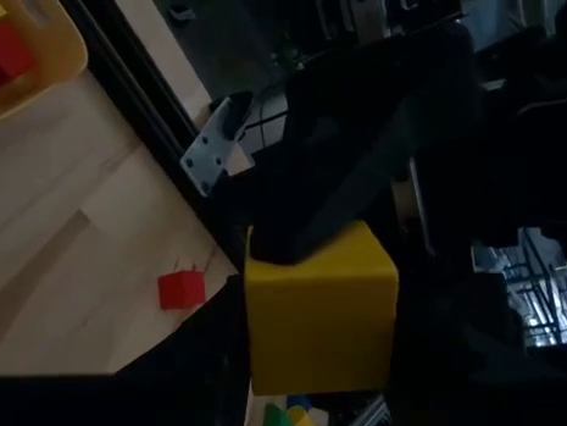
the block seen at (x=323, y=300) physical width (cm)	3.0
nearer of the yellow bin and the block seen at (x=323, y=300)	block
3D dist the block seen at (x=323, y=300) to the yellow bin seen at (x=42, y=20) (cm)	30.8
